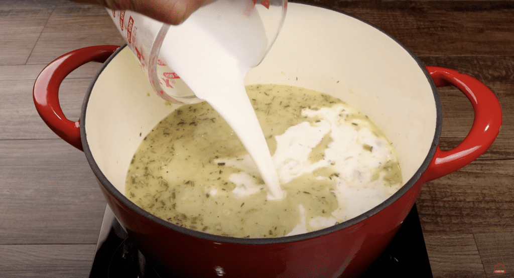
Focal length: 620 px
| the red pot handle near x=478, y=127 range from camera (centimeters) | 50 |
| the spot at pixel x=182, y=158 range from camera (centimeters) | 65 |
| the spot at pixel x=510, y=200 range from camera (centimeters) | 65 |
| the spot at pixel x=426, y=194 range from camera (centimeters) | 66 |
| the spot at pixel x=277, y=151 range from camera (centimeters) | 65 |
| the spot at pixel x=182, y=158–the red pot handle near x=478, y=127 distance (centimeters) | 30 |
